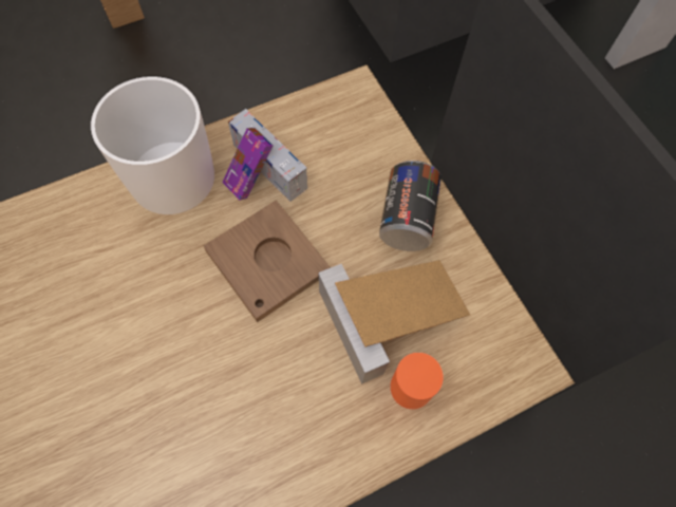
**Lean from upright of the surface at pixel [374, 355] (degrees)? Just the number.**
90

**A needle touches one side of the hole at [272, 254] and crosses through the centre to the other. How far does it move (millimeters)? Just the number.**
52

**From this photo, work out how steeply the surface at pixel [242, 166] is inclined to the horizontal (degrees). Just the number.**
53

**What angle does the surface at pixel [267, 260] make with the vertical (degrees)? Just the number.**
90

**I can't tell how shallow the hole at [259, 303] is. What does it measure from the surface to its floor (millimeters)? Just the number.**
17

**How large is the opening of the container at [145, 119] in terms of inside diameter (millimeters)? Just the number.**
129

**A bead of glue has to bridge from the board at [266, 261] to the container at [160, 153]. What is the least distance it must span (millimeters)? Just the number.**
69

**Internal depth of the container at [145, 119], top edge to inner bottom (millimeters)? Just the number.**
135

